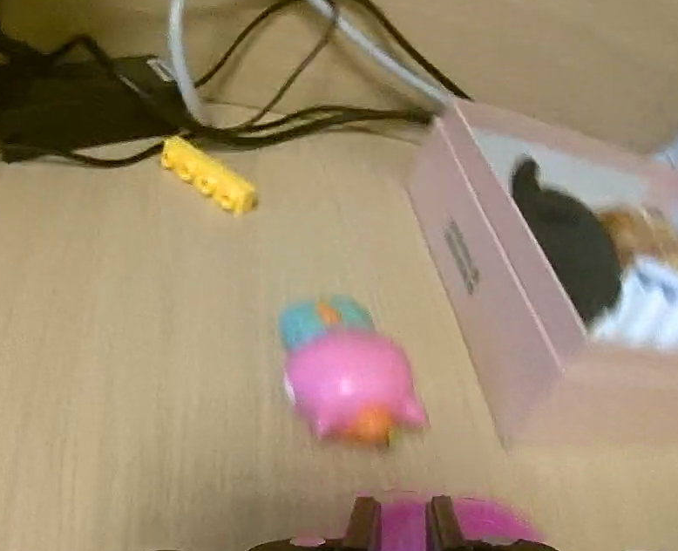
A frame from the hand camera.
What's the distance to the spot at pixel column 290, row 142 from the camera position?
0.425 m.
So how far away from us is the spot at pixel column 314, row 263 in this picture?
0.337 m.
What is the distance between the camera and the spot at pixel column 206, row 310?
0.290 m.
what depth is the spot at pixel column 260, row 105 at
0.440 m.
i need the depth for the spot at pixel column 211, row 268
0.311 m.
